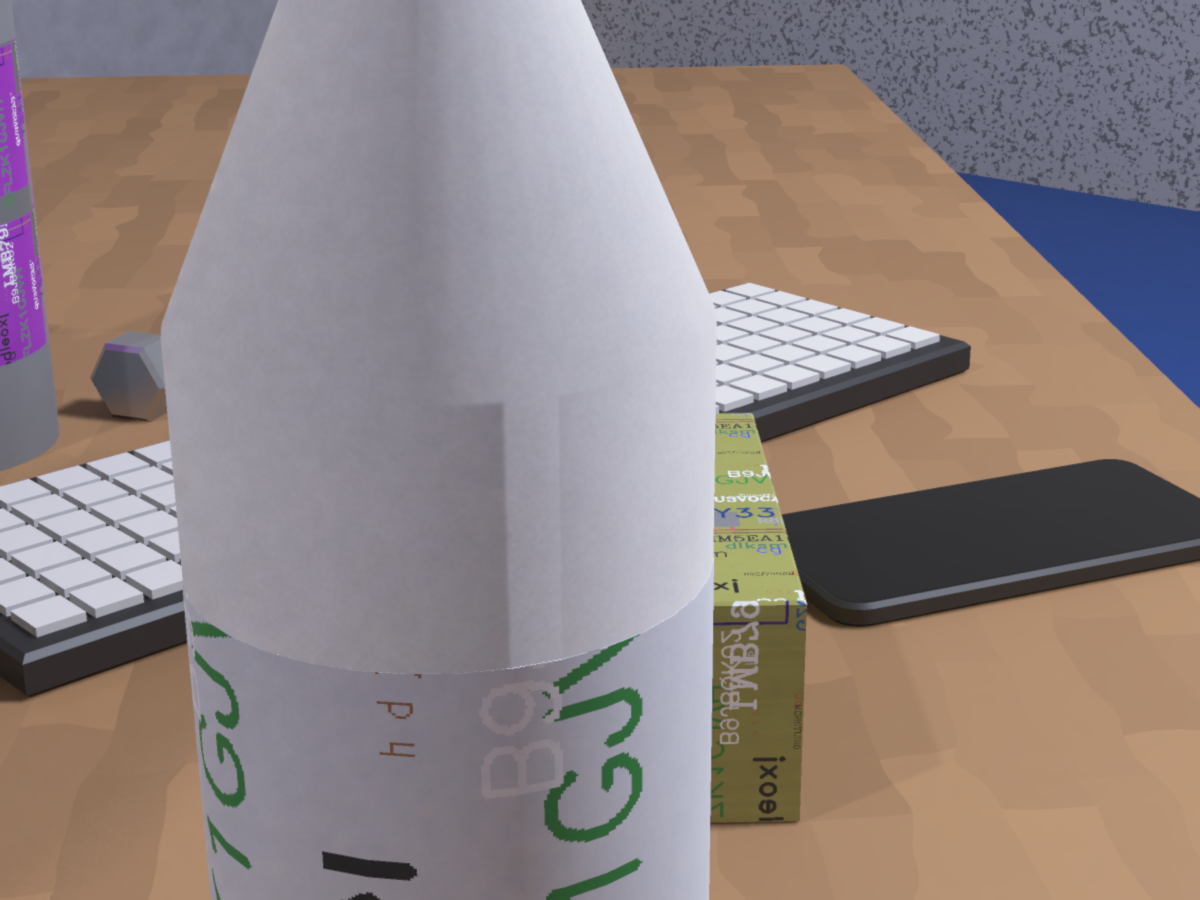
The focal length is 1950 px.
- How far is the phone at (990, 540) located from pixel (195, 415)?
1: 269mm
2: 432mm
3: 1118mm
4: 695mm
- 2: 432mm
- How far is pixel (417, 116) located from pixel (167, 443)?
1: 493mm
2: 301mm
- 1: 493mm
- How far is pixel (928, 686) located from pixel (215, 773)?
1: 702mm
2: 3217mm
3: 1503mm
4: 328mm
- 4: 328mm
